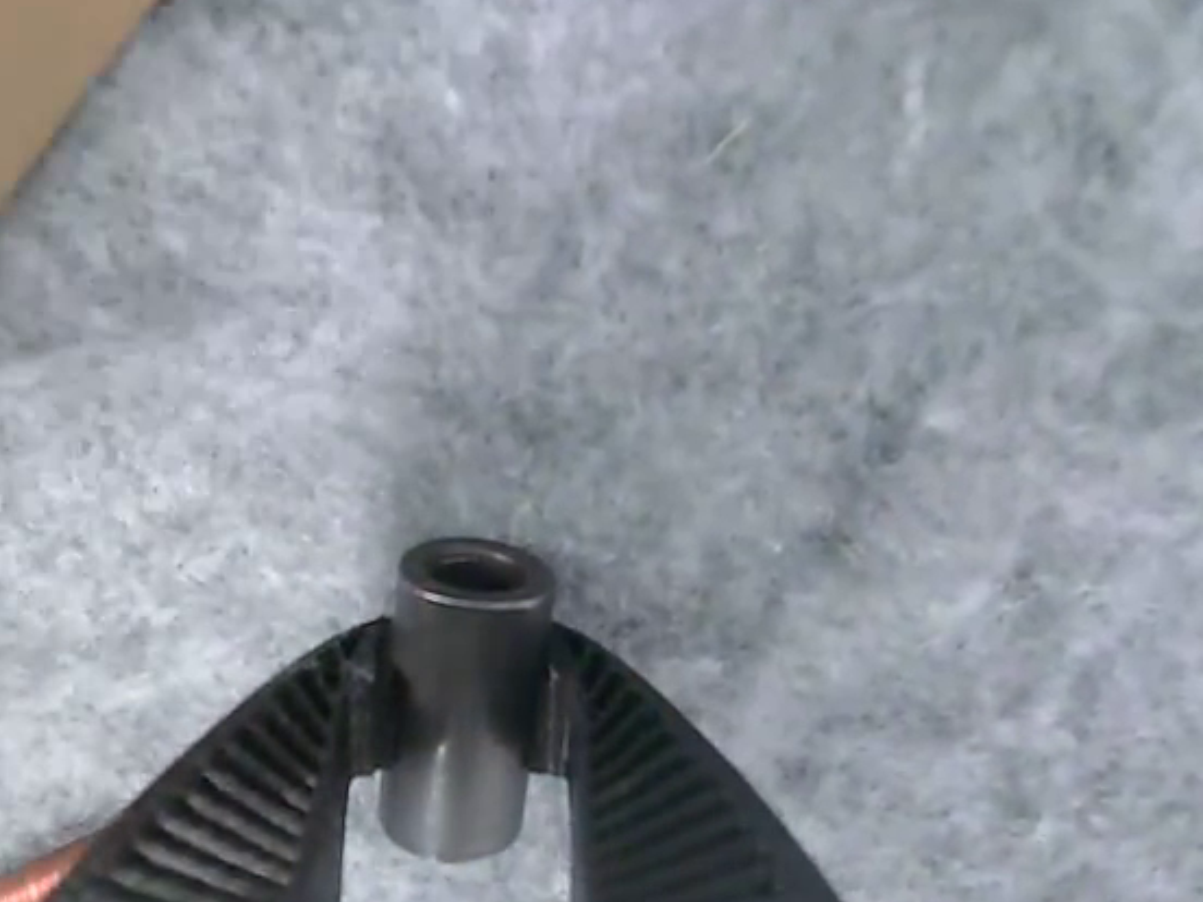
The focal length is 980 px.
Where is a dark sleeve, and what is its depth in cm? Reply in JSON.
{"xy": [467, 691], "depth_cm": 10.7}
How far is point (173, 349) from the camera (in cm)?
11.4
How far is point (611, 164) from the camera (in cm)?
10.7
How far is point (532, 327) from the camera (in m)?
0.113
